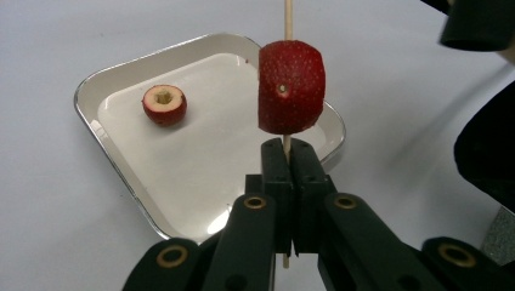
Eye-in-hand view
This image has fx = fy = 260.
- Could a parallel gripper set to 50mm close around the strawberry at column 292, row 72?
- Yes.
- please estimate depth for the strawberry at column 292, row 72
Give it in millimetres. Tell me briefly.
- Roughly 80mm.
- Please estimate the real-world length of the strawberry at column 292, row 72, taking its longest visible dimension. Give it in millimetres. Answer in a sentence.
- I make the strawberry at column 292, row 72 about 29mm.
